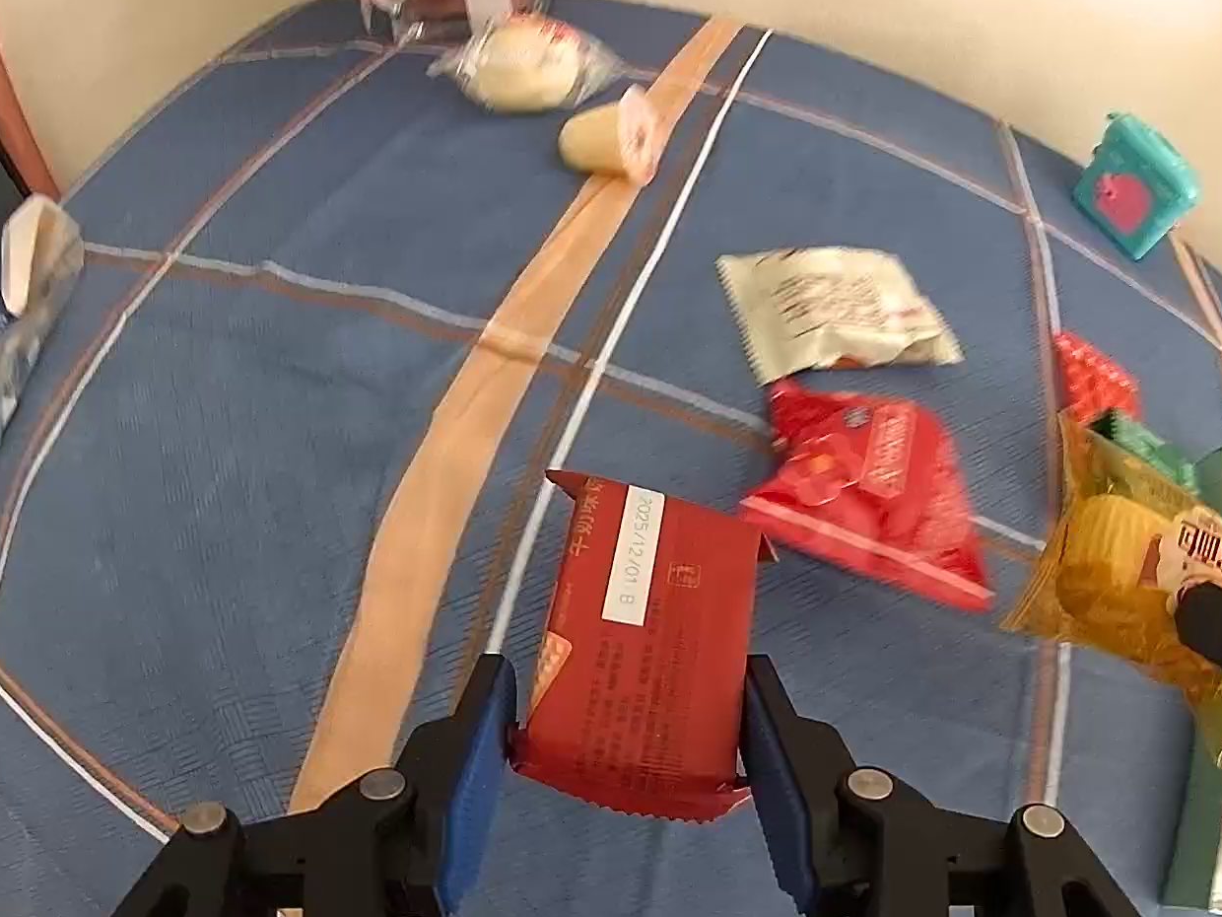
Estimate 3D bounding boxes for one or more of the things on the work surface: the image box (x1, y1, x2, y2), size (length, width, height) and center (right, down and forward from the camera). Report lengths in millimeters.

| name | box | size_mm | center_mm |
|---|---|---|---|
| white snack packet | [717, 247, 963, 384] | [84, 59, 17] | [90, -62, 223] |

